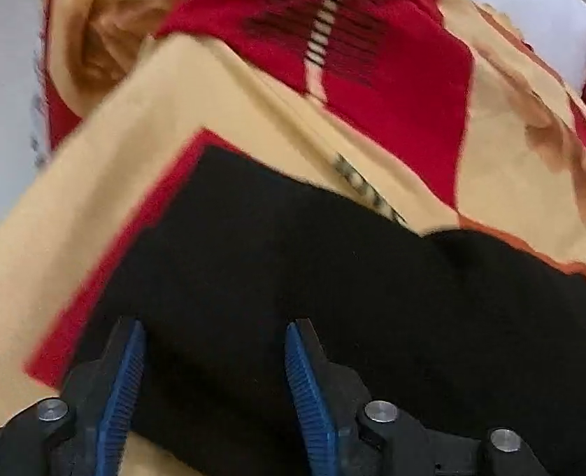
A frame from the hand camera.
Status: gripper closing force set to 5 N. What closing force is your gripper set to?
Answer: My gripper's closing force is set to 5 N.
How far is the red-and-cream blanket @ (358, 73) from me, looking through this camera? In centimetres, please. Return JSON.
Answer: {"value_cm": 30.9}
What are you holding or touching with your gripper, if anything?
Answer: My gripper's fingers are at the black cloth, but I can't tell whether they are gripping it.
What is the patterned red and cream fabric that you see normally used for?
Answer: Covering a bed or other furniture
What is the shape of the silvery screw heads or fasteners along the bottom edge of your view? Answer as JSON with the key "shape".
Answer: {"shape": "round"}
How distant is the spot @ (358, 301) from point (267, 15)? In centimetres, please. Return JSON.
Answer: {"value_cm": 22.3}
